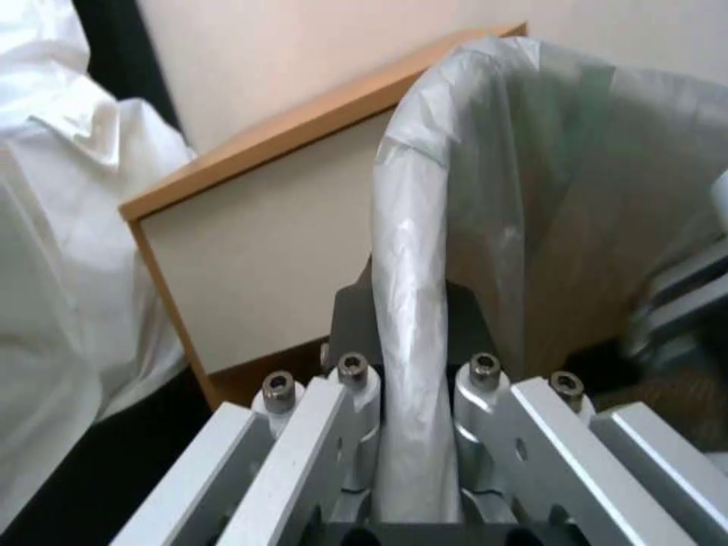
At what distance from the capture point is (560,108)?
11.1 centimetres

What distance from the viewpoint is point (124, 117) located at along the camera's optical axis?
0.525 m

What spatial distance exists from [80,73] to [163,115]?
0.148 metres

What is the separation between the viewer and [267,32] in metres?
0.606

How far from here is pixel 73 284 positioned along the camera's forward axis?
363mm

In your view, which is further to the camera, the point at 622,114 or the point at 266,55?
the point at 266,55

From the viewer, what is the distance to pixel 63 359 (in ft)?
0.837

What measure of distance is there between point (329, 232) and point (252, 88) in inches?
15.26

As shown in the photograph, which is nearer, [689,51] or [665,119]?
[665,119]

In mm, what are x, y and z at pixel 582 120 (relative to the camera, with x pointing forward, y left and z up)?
(114, -68, 35)

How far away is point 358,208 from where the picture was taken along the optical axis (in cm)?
34.0

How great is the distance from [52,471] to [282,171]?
241 mm

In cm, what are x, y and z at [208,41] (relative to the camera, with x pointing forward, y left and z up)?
(61.6, 25.9, 29.0)

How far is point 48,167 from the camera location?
15.28 inches

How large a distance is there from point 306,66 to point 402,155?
1.929 feet

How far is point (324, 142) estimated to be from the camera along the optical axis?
1.040 feet

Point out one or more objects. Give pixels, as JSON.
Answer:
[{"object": "bag", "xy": [414, 249]}]
